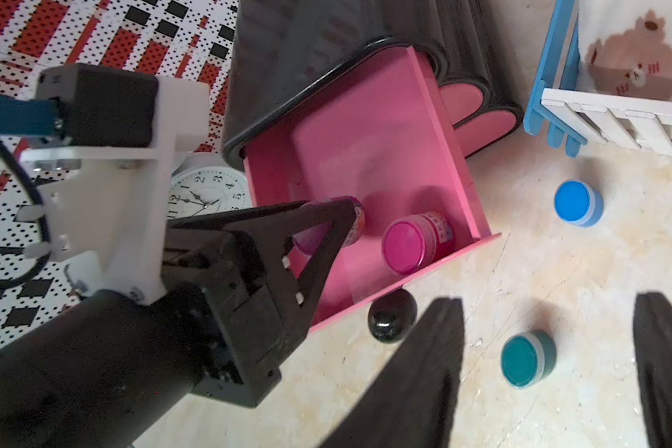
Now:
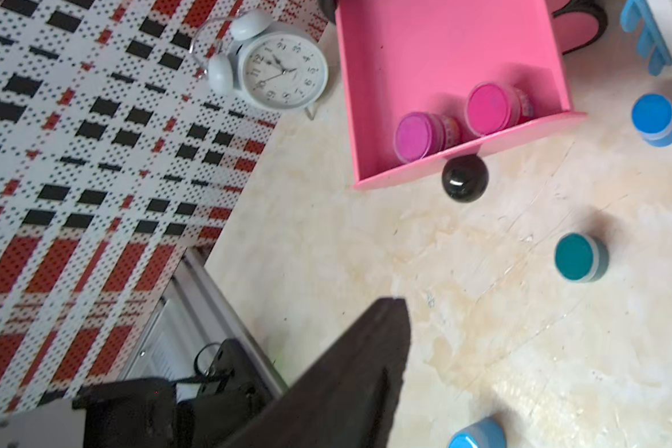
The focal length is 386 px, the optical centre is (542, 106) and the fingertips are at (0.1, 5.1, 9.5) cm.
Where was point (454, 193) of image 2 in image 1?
[382, 336]
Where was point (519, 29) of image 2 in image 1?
[427, 161]
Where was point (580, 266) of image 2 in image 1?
[526, 370]
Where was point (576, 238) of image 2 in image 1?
[519, 340]
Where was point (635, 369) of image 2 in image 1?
out of view
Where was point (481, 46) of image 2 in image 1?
[393, 180]
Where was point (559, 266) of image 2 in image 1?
[506, 373]
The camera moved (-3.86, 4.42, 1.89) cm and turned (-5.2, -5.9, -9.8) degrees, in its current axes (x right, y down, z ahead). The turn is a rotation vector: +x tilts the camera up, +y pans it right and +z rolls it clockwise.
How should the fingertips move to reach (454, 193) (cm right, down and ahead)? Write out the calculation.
Same point in image 1: (382, 336)
Lens distortion: small, but non-square pixels can throw off triangulation
Depth by eye ≈ 24.9 cm
Right of the camera ≈ -5.7 cm
Down from the camera ≈ 5.3 cm
Offset = (right, down, depth) - fingertips = (-5.7, 5.3, 24.9) - (0.1, 5.1, 9.5) = (-5.8, 0.2, 15.4) cm
Between the fingers? no
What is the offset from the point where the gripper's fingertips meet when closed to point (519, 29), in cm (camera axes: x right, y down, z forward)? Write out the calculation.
Same point in image 1: (427, 161)
Lens distortion: small, but non-square pixels can throw off triangulation
Depth by eye ≈ 27.3 cm
Right of the camera ≈ -1.6 cm
Down from the camera ≈ -5.1 cm
Offset = (right, down, depth) - fingertips = (-1.6, -5.1, 27.3) - (0.1, 5.1, 9.5) = (-1.7, -10.2, 17.8) cm
Between the fingers? no
